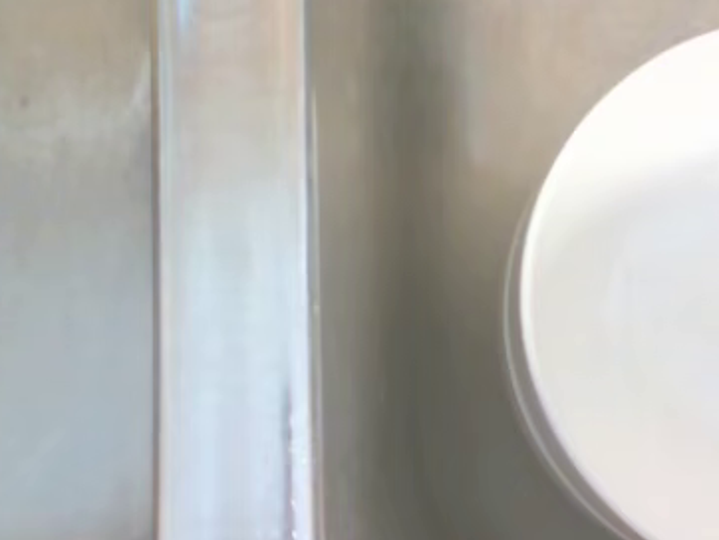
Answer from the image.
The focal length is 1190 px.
* **the divider at (231,276) depth from viewpoint:** 231 mm
* **closer to viewer the spot at (567,409) vs the spot at (183,376):** the spot at (183,376)
* **which nearer the spot at (712,263) or the spot at (32,46):** the spot at (712,263)
* **the spot at (483,487) depth value:** 395 mm
* **nearer to lens (the spot at (714,461) / the spot at (76,167)):** the spot at (714,461)
* **d(the divider at (231,276), the spot at (76,167)):** 198 mm
* **true distance the spot at (567,409) to the spot at (183,376):** 111 mm
* **the spot at (714,461) to the spot at (32,46) straight line:** 263 mm
